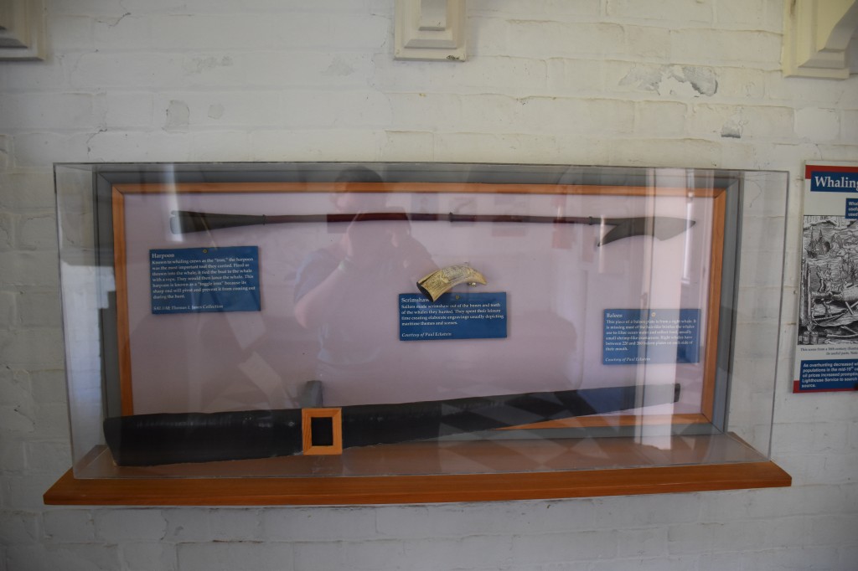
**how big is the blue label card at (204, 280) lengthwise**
19.8 centimetres

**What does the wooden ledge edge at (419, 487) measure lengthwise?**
126.5 centimetres

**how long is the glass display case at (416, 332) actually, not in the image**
132.2 centimetres

